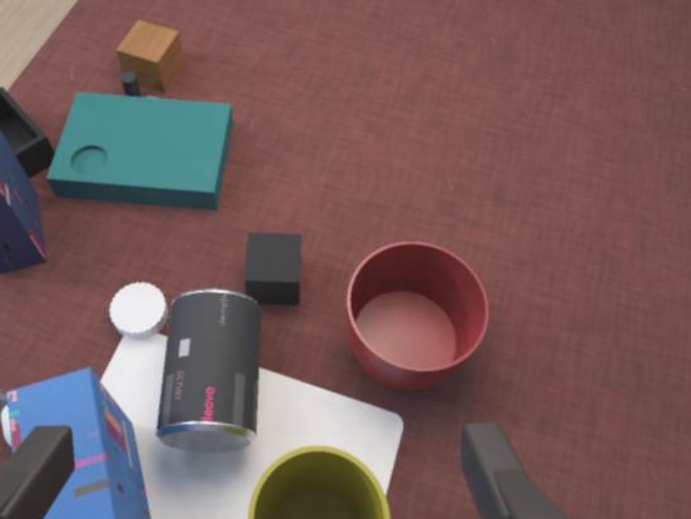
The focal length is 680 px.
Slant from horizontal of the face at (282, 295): 90°
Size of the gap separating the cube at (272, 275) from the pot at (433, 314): 0.043 meters
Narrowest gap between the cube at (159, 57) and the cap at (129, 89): 0.008 meters
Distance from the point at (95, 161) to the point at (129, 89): 0.097 meters
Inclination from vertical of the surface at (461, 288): 5°
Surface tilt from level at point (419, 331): 0°
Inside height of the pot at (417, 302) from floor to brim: 0.071 meters
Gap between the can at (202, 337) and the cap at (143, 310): 0.016 meters
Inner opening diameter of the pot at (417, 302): 0.104 meters
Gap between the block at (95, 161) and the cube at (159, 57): 0.033 meters
